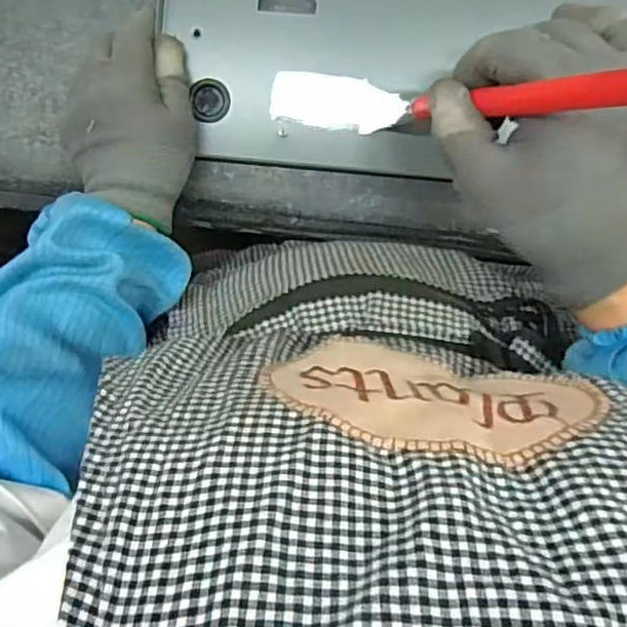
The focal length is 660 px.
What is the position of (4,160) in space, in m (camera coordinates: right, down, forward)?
(-0.231, -0.116, 0.459)

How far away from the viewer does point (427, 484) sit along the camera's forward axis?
0.648ft

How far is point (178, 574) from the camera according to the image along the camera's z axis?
17.8 cm

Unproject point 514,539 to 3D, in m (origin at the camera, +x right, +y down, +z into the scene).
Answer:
(0.051, 0.057, 0.187)

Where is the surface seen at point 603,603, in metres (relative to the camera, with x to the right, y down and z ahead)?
(0.066, 0.066, 0.172)

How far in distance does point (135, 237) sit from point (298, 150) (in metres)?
0.139

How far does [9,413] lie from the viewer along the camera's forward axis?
31.0 cm

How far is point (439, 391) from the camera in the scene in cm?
25.6

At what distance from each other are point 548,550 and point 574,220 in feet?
0.543

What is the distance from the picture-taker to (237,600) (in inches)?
6.70

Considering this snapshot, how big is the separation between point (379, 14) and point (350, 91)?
56 mm

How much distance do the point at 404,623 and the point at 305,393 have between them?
0.086 metres

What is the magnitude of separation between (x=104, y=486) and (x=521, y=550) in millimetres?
117

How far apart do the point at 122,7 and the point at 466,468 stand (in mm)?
401

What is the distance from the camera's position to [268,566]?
178 mm

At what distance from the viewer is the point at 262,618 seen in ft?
0.556

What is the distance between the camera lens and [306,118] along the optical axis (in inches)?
17.59

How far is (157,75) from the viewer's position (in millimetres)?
407
